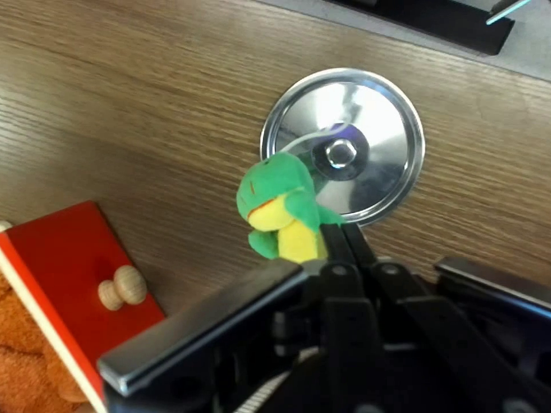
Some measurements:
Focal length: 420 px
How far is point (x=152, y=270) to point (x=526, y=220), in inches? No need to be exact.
That's roughly 11 in.

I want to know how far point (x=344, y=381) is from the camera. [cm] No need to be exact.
Estimated at 8 cm.

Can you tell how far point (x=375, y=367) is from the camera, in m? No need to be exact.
Roughly 0.08 m from the viewpoint.

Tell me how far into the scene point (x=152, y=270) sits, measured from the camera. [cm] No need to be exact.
Estimated at 33 cm.

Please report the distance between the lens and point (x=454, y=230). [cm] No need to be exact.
The camera is 29 cm from point (x=454, y=230).

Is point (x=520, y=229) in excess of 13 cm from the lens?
Yes

